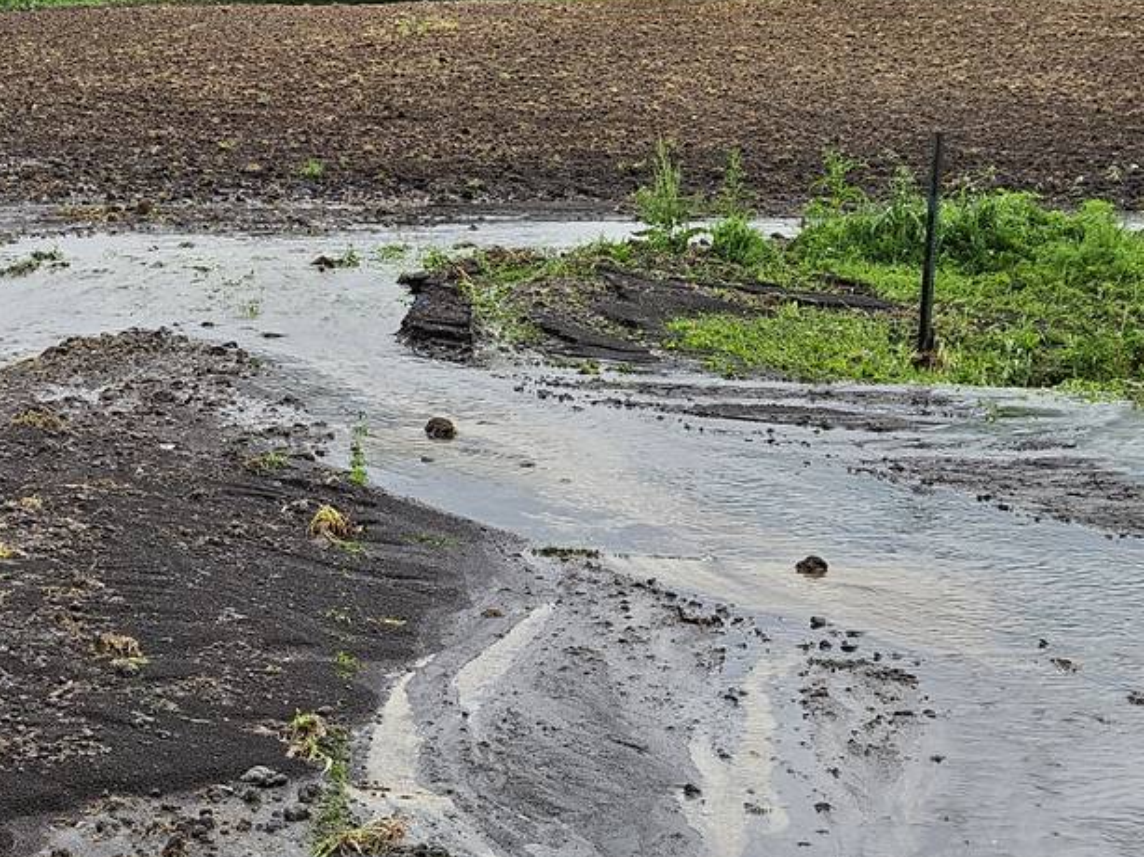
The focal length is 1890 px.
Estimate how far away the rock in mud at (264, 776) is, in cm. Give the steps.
Edges: (242, 774), (288, 783)
Real size: about 15.1 cm
Size in pixels = sqrt((288 - 242)^2 + (783 - 774)^2) = 47 px
Depth = focal length * real size / size in pixels = 1890 * 15.1 / 47 = 607.2 cm
